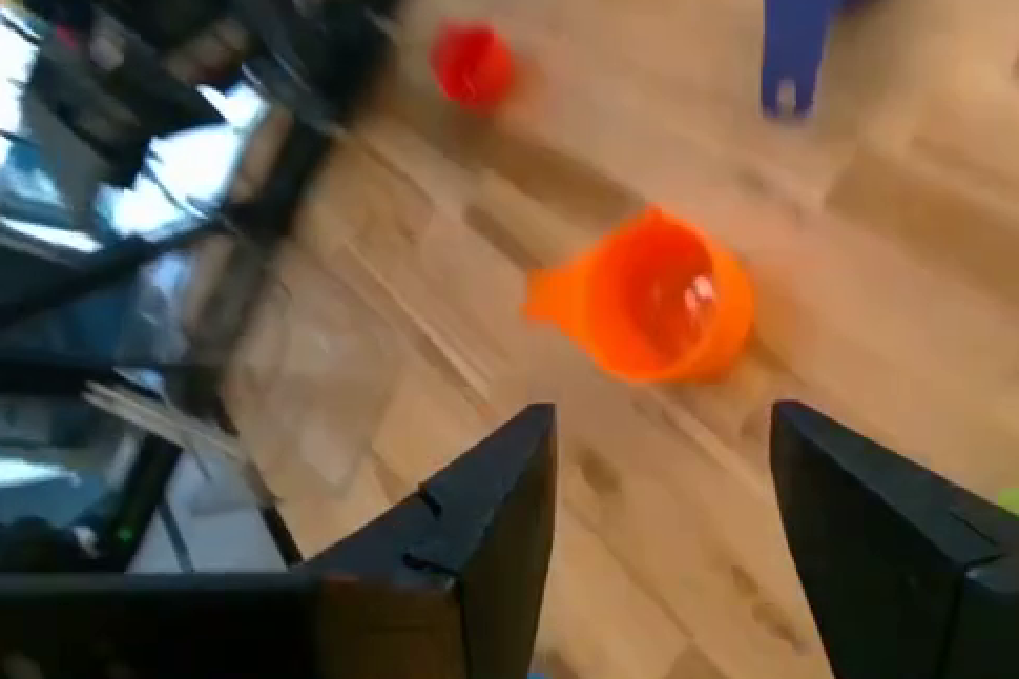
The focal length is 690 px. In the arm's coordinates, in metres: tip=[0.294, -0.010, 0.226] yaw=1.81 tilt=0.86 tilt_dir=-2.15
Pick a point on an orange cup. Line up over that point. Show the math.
Orange cup: pixel (656, 301)
Going straight down, the gripper lands at: (984, 459)
Gap right in the picture ≈ -0.159 m
Gap up in the picture ≈ 0.091 m
Picture right, in the arm's axes = (cos(yaw), sin(yaw)) = (cos(1.81), sin(1.81)) = (-0.237, 0.972)
Picture up, in the arm's axes = (-sin(yaw), cos(yaw)) = (-0.972, -0.237)
Move = gap right · picture right + gap up · picture up = -0.159 · (-0.237, 0.972) + 0.091 · (-0.972, -0.237) = (-0.051, -0.176) m
Goal = tip + move = (0.294, -0.010) + (-0.051, -0.176) = (0.243, -0.186) m
Distance to move = √((-0.051)² + (-0.176)²) = 0.183 m
Lined up already (within 0.02 m)? 0.183 ≥ 0.02, so no
